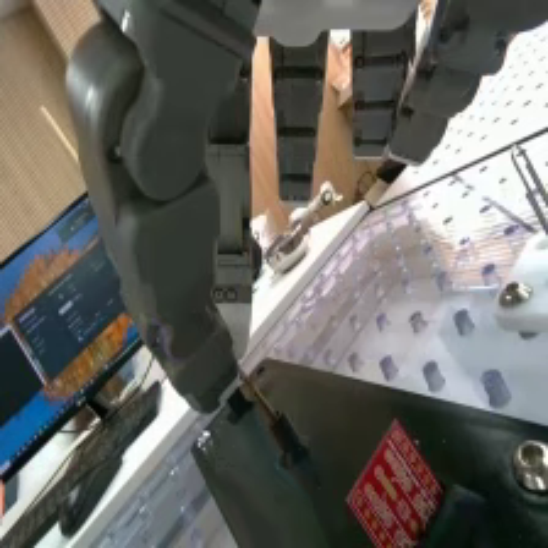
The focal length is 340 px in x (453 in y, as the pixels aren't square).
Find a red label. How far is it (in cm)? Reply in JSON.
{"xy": [395, 490], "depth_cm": 7.8}
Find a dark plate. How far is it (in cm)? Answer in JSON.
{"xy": [336, 422], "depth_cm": 13.4}
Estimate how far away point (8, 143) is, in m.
2.263
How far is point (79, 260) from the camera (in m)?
0.832
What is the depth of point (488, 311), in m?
0.134
